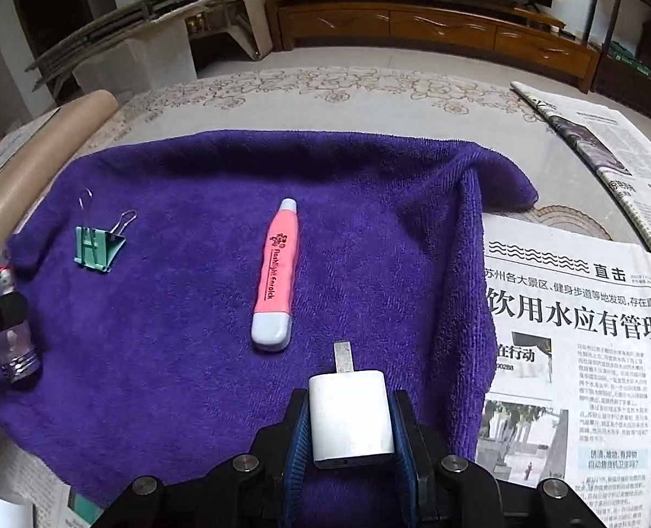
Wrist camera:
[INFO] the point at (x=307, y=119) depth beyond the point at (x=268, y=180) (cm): 6.5
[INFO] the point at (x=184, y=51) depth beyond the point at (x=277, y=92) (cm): 90.5
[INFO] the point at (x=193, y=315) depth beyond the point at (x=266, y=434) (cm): 7.3
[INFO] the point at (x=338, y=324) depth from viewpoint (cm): 14.7
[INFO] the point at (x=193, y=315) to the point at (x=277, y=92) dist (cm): 26.5
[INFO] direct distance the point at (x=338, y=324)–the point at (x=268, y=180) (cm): 11.1
